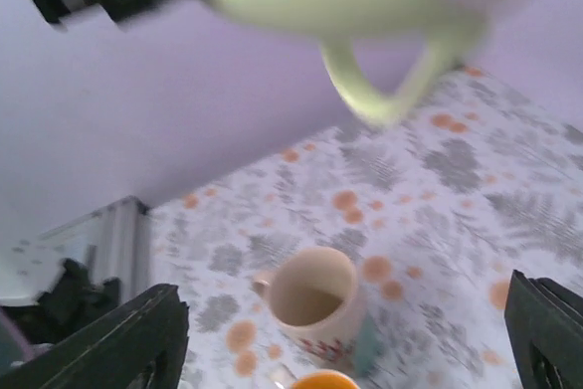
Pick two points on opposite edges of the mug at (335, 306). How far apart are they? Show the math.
Physical span ≈ 8.1 cm
Edges: (289, 337), (363, 289)
Span in pixels = √((363 - 289)² + (337 - 289)²) = 88 px
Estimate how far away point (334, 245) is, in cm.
62.5
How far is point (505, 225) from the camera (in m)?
0.57
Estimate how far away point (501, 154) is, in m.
0.67
